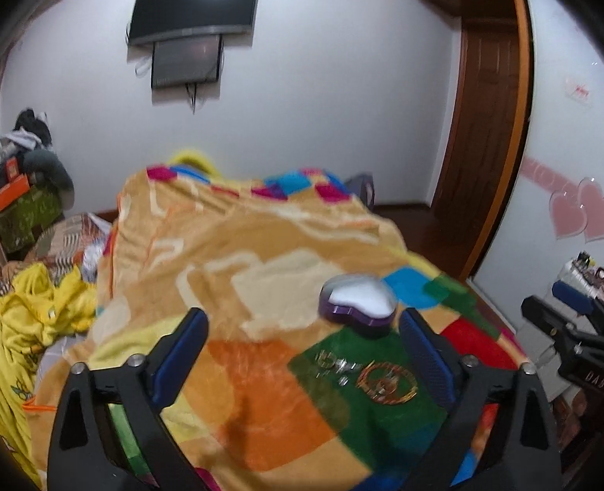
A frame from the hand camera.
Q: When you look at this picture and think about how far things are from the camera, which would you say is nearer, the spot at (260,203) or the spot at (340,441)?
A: The spot at (340,441)
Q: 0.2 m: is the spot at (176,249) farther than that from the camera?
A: Yep
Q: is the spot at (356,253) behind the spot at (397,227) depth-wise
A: Nope
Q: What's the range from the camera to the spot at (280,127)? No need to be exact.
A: ~1.36 m
